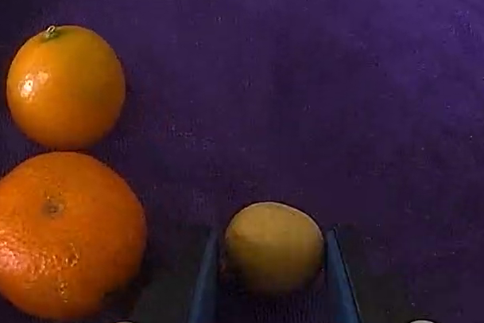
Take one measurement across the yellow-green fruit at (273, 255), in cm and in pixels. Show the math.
Physical size: about 2.4 cm
Endpoints: (273, 202), (273, 294)
Size in pixels = 294 - 202 = 92 px
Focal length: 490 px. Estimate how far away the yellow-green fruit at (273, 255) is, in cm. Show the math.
Depth = focal length * physical size / size in pixels = 490 * 2.4 / 92 = 12.8 cm
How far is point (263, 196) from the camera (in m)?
0.142
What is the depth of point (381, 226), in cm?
14.6
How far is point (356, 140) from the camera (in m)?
0.160
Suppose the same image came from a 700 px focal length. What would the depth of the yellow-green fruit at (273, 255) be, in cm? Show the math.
Depth = focal length * physical size / size in pixels = 700 * 2.4 / 92 = 18.3 cm
